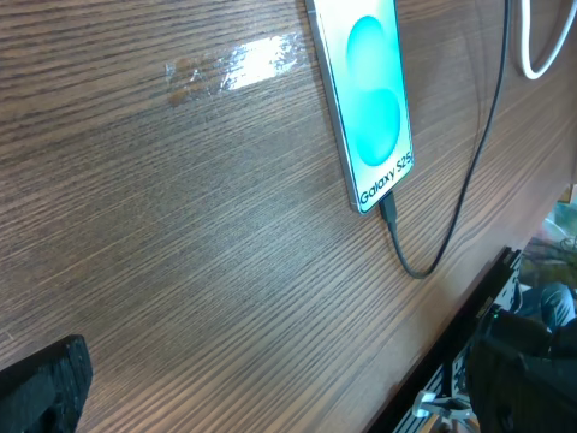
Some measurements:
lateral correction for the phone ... right
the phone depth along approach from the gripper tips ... 17.6cm
